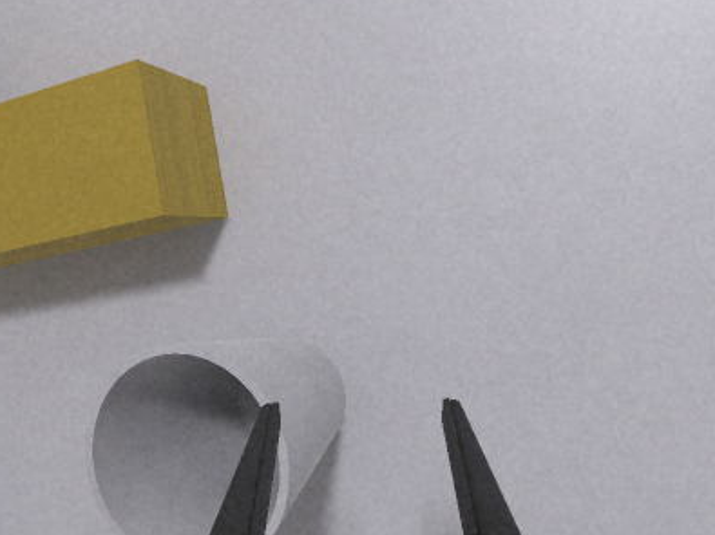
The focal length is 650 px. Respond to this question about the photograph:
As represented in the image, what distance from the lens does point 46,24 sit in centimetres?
31.0

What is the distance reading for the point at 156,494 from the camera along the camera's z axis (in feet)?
0.75

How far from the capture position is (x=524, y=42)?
243mm

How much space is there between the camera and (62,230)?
253 millimetres

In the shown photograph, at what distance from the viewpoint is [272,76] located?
0.28 metres

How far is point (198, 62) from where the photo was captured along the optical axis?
28.6 cm

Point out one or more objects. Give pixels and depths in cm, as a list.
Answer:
- block (35, 178): 25.6 cm
- cup (200, 434): 25.9 cm

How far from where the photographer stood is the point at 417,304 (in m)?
0.26

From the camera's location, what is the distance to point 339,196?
269mm
